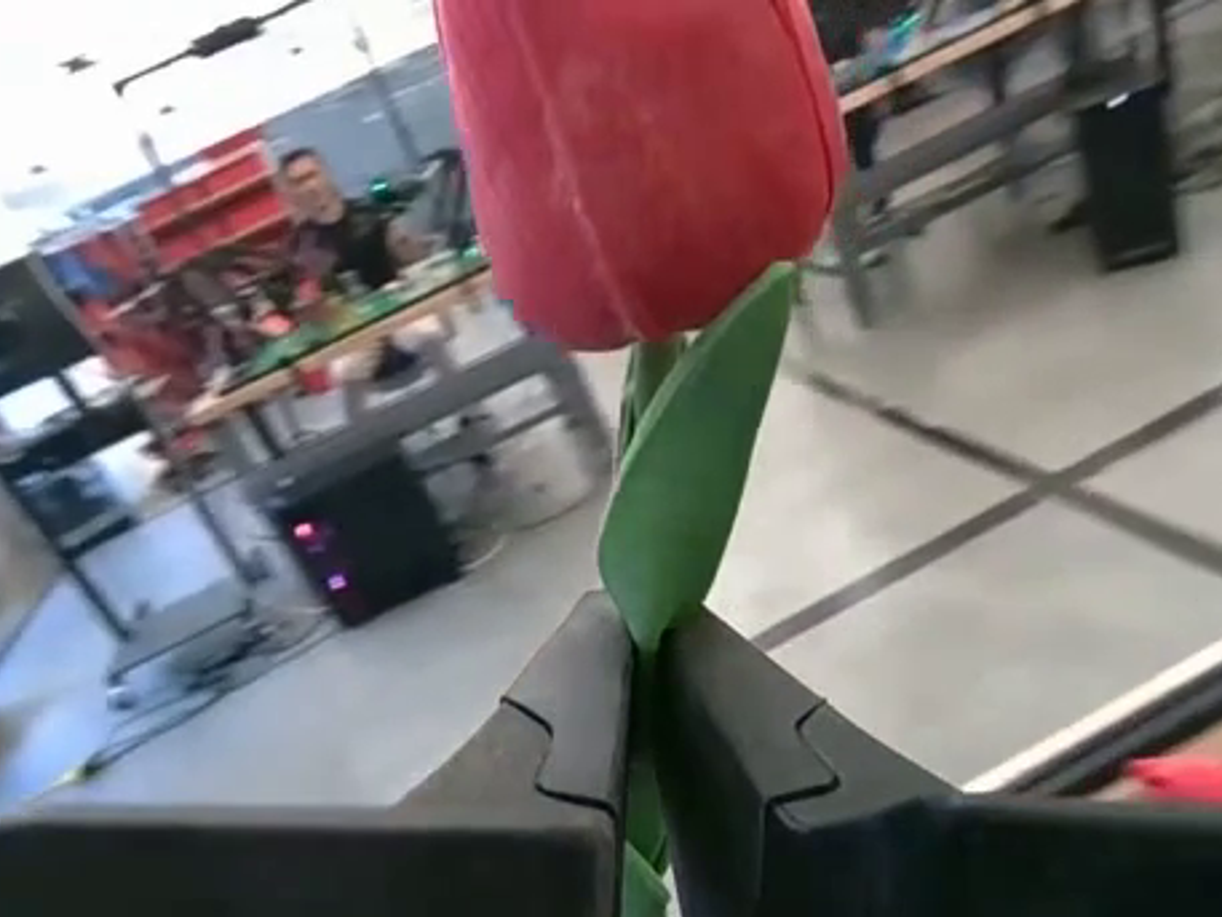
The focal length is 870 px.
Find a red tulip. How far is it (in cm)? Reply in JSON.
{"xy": [648, 121], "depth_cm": 8.1}
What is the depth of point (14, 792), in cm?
313.1
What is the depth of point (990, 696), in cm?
173.6
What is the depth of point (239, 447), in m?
3.40
